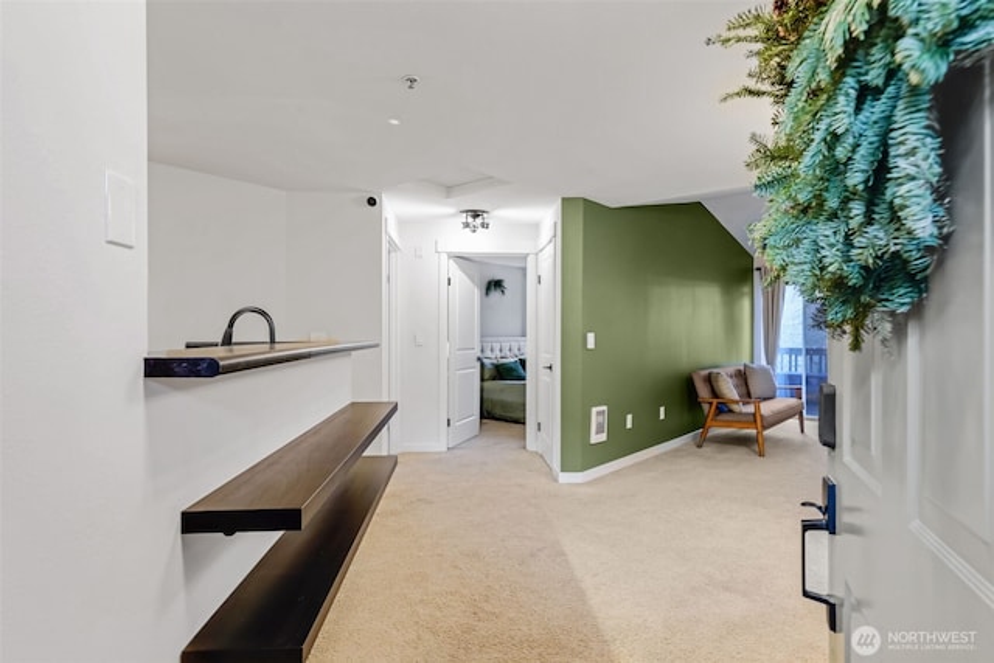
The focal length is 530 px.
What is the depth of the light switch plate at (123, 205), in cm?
76.6
